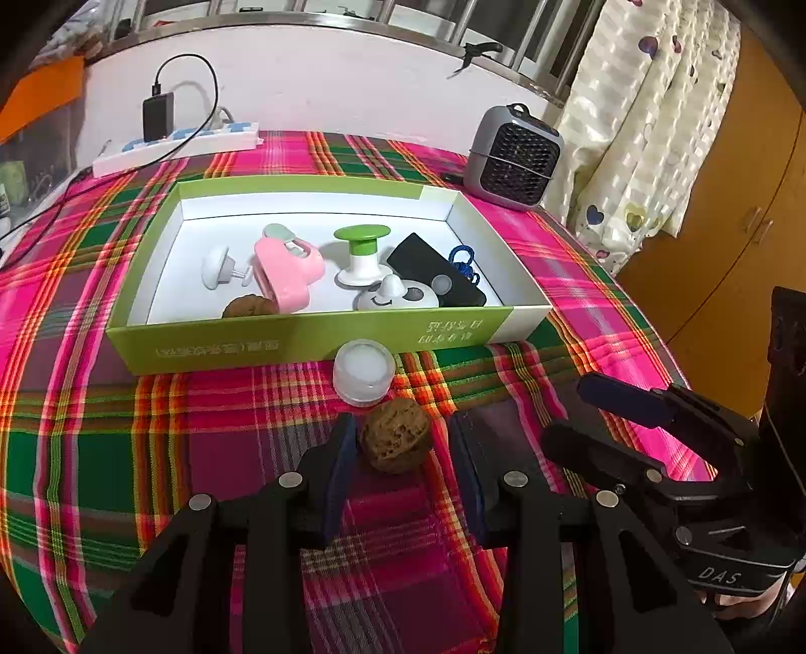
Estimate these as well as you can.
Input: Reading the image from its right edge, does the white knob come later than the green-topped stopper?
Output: Yes.
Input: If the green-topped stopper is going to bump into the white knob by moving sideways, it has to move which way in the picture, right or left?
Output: Left.
